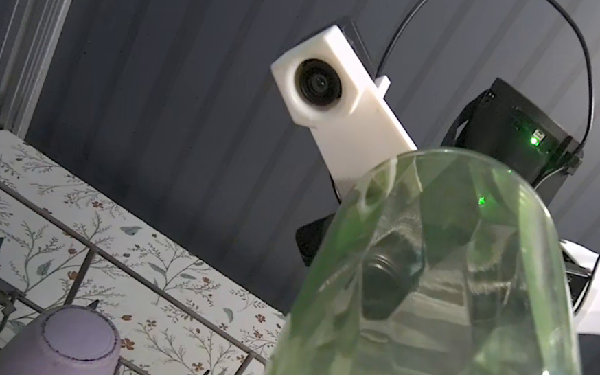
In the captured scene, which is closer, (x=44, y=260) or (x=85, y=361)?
(x=85, y=361)

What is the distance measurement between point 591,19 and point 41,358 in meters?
0.675

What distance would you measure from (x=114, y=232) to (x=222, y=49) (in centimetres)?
28.0

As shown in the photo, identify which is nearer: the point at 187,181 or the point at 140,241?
the point at 140,241

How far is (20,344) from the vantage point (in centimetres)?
35.3

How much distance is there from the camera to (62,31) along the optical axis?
31.09 inches

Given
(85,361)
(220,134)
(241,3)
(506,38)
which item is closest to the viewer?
(85,361)

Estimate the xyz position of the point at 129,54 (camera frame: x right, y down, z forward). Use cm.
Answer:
(-22.2, -16.4, 77.0)

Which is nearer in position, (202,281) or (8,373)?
(8,373)

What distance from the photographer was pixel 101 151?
823mm

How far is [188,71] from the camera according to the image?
751 millimetres

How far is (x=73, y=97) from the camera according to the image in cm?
81.2

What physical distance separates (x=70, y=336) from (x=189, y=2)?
49.1 centimetres

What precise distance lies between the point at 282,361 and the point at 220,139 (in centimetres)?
68.7

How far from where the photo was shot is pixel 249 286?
812 mm

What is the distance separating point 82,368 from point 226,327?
0.332 m

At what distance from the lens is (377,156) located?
0.230 meters

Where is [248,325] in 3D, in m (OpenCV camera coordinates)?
(-0.070, 0.191, 0.691)

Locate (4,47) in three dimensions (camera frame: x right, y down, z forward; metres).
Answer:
(-0.376, -0.164, 0.785)

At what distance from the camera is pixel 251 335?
0.680 m

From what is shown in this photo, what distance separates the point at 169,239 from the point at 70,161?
19.5 cm

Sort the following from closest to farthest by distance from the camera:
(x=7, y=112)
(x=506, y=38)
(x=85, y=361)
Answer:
(x=85, y=361), (x=506, y=38), (x=7, y=112)

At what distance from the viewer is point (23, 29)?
77.8cm
